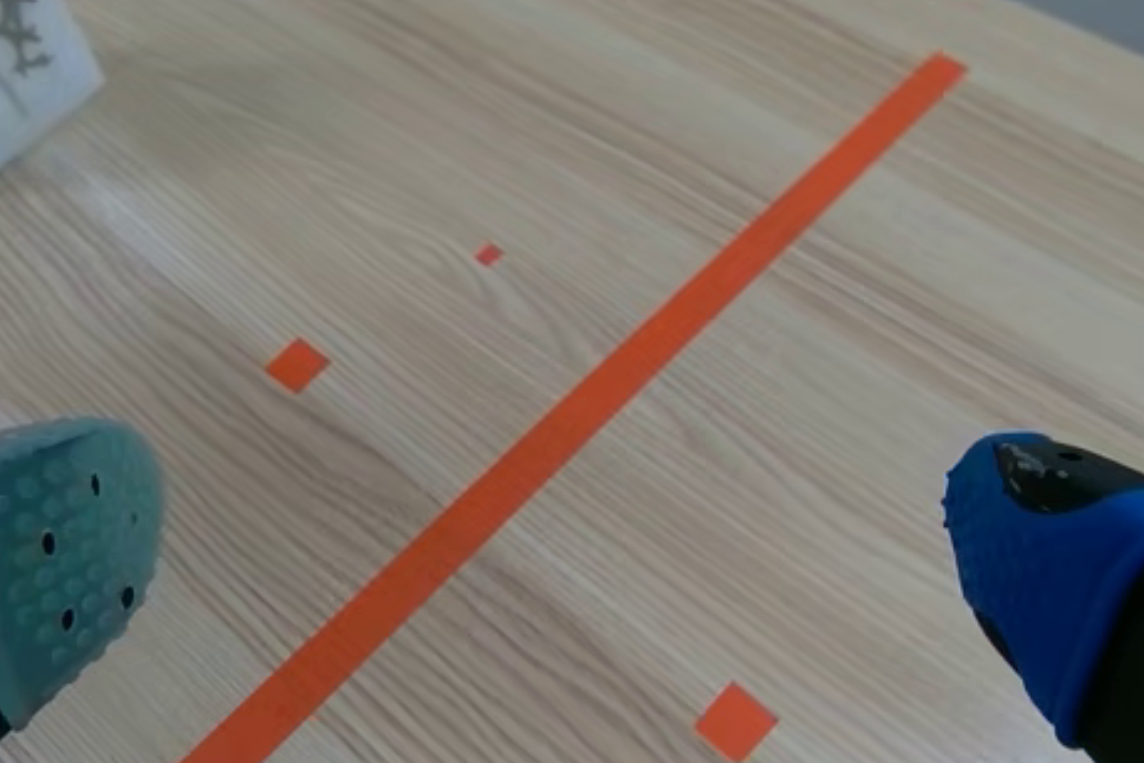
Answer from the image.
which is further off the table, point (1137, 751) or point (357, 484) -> point (1137, 751)
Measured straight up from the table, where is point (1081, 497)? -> roughly 23 centimetres
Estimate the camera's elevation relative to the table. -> roughly 31 centimetres
